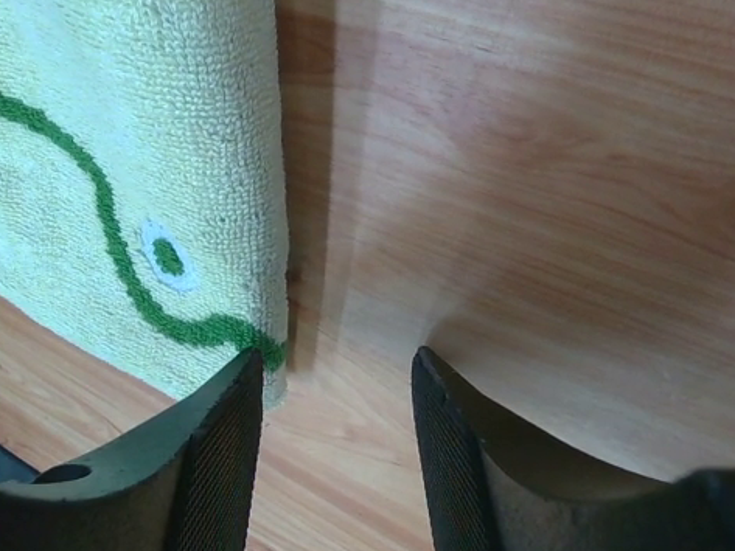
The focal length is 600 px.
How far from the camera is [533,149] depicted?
0.11 meters

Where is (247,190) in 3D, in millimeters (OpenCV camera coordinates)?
(-25, -17, 123)

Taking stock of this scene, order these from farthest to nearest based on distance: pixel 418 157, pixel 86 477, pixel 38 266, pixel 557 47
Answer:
pixel 38 266
pixel 418 157
pixel 557 47
pixel 86 477

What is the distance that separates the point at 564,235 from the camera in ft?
0.39

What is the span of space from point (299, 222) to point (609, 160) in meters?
0.07

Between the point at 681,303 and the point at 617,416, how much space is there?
0.104ft

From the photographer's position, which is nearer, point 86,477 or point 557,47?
point 86,477

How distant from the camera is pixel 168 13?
9.8 cm

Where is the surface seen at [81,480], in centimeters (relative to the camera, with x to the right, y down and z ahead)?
(-3.4, 2.4, 6.9)

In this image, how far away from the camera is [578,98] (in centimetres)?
10.4

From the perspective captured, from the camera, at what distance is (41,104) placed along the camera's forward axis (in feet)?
0.45

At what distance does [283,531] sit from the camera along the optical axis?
0.23 m

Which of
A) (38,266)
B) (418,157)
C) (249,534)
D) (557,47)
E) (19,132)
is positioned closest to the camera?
(557,47)

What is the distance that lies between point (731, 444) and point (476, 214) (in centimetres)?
6.9

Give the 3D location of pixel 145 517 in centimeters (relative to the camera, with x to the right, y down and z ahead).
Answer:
(-2.3, 2.5, 6.0)

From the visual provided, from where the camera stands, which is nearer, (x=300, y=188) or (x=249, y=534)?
(x=300, y=188)

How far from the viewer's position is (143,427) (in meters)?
0.09

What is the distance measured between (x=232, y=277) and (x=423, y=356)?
47mm

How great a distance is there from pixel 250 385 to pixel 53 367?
16.9cm

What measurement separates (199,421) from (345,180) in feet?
0.21

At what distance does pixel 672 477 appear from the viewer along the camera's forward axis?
0.434 ft

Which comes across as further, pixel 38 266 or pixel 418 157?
pixel 38 266

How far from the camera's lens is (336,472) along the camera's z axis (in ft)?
0.63
